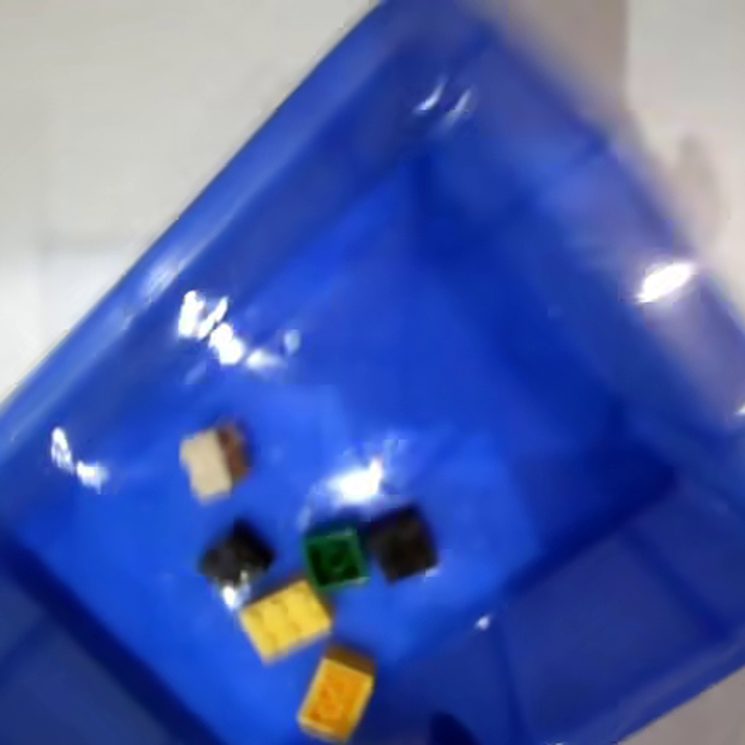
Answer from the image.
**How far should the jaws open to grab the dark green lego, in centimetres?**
Approximately 1.7 cm

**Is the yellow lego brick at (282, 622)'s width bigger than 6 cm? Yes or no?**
No

